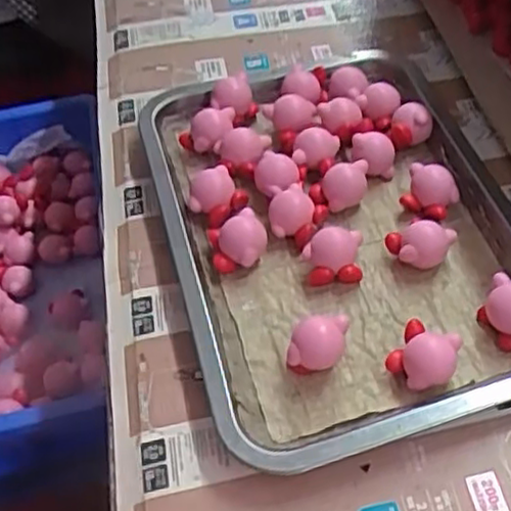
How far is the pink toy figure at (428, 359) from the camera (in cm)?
39.4
